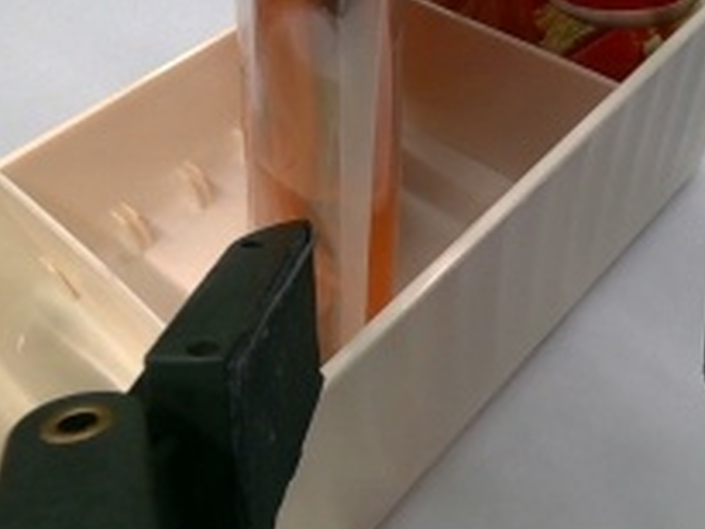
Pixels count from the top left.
nearer the camera? the spot at pixel (338, 317) or the spot at pixel (586, 18) The spot at pixel (338, 317)
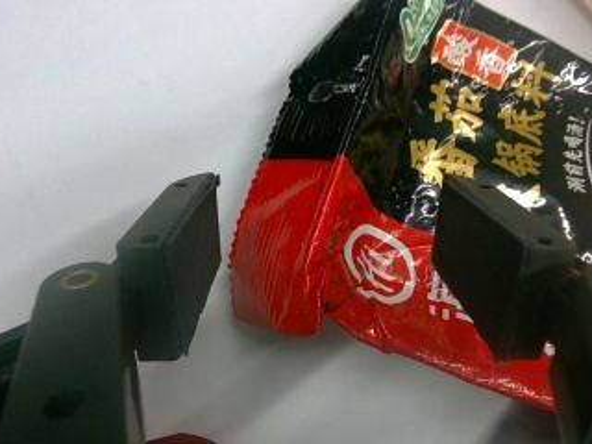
nearer the camera? the spot at pixel (87, 187) or the spot at pixel (30, 370) The spot at pixel (30, 370)
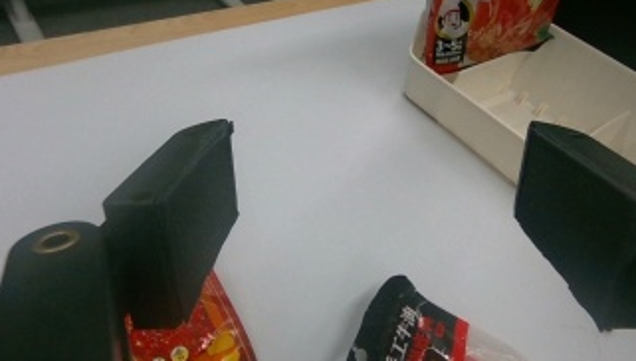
nearer the camera? the spot at pixel (141, 90) or the spot at pixel (80, 240) The spot at pixel (80, 240)
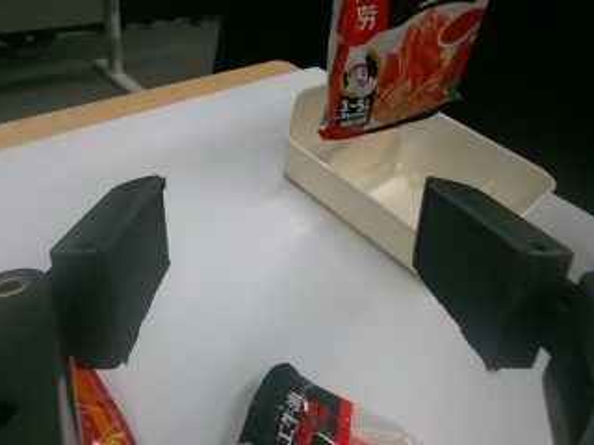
nearer the camera? the spot at pixel (270, 169) or the spot at pixel (242, 414) The spot at pixel (242, 414)
